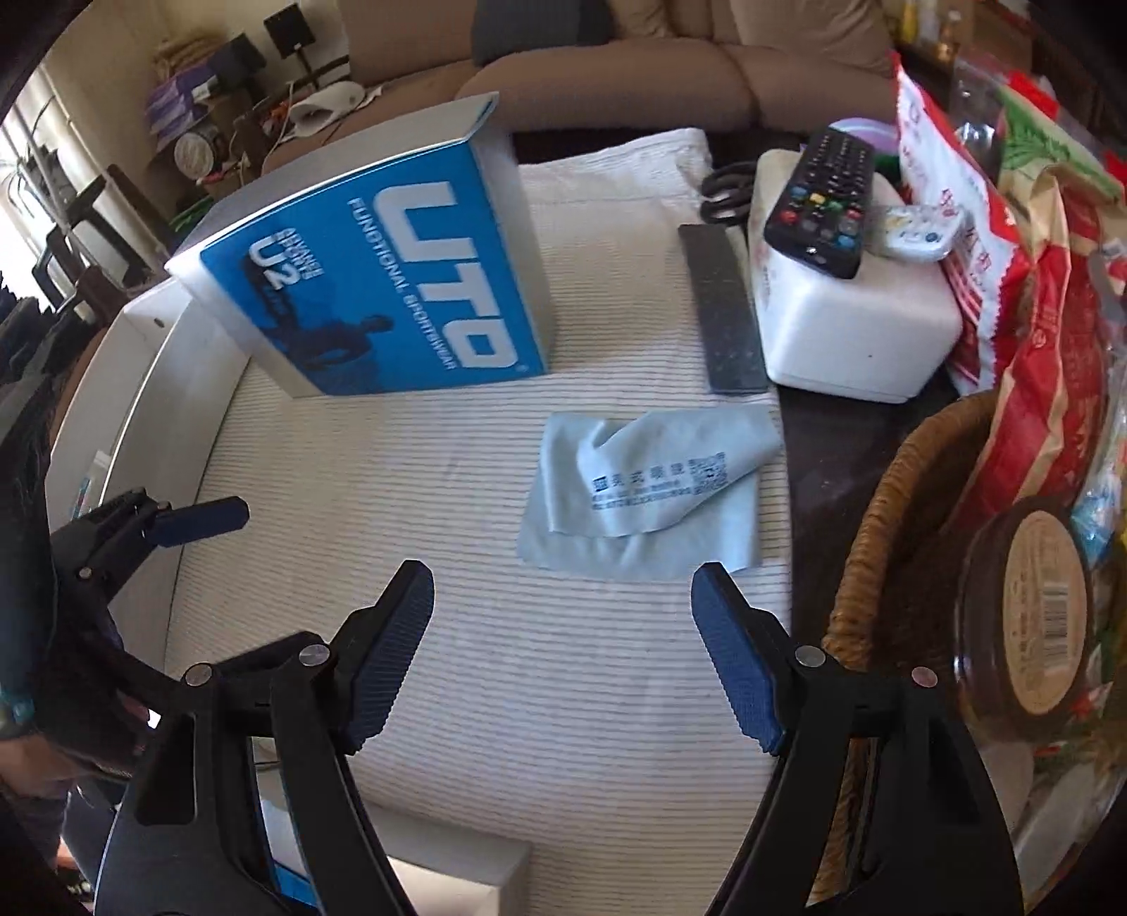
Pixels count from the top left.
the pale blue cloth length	138 millimeters
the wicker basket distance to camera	163 millimeters
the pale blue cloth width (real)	97 millimeters
